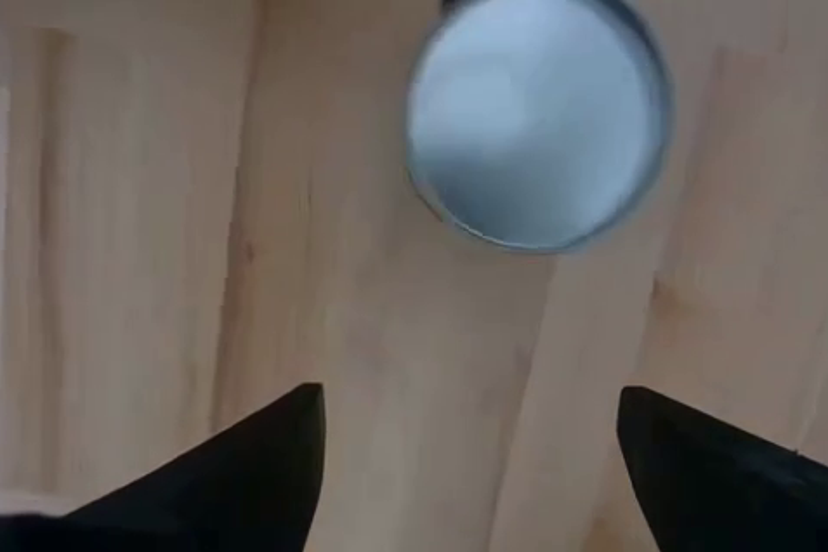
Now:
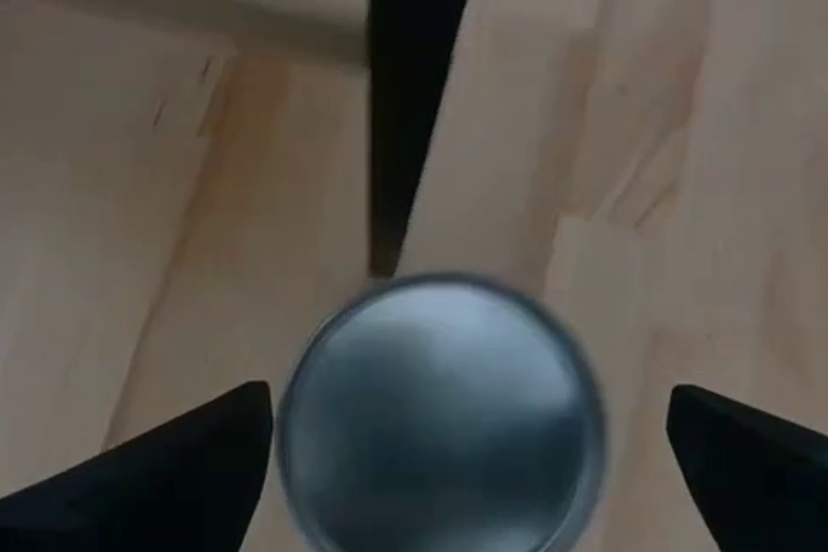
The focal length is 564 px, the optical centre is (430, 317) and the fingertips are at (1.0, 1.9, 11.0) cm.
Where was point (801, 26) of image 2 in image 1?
out of view
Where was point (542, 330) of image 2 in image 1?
[614, 22]
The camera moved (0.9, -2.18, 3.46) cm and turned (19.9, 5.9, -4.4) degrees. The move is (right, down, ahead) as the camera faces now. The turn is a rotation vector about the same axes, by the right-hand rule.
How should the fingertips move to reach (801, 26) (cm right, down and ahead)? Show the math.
In image 1: out of view, so can't triangulate
Depth by eye ≈ 25.5 cm
Right of the camera ≈ 17.0 cm
Down from the camera ≈ -13.3 cm
Offset = (right, down, depth) - fingertips = (17.0, -13.3, 25.5) - (1.0, 1.9, 11.0) = (16.0, -15.2, 14.5) cm
If I closed now, would that point be between the fingertips? no
